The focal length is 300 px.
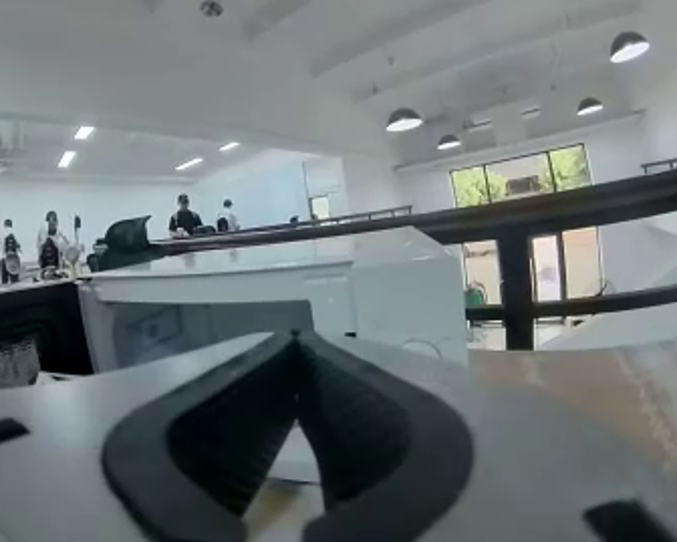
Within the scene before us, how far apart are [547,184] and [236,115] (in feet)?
21.337

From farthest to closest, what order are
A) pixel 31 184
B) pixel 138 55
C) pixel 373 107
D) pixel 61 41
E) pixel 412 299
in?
pixel 373 107 → pixel 31 184 → pixel 138 55 → pixel 61 41 → pixel 412 299

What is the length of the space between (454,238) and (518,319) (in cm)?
23.6

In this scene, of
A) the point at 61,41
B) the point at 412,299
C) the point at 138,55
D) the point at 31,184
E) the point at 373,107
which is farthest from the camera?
the point at 373,107

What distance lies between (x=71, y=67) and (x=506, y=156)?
24.840 ft

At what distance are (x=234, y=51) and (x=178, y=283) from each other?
168.58 inches

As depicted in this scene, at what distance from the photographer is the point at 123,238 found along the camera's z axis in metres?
1.308

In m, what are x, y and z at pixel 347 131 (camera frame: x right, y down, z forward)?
(0.225, -2.613, 5.368)

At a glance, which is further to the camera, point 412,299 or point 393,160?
point 393,160

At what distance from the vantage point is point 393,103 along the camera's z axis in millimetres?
5741

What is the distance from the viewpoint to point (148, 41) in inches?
88.83

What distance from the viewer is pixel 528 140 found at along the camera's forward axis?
18.537 ft

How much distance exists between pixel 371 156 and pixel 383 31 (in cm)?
282.6

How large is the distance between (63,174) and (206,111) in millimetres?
3473

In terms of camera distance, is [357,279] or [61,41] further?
[61,41]

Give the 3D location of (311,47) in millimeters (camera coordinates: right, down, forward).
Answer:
(-340, -3418, 3831)

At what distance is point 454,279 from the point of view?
0.776 feet

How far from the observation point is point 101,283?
0.326 meters

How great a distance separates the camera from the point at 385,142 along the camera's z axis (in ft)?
21.661

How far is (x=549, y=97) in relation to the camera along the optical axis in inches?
203.29

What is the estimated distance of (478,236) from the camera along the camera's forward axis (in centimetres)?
66.2

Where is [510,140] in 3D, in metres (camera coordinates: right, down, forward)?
(3.631, -2.467, 5.526)
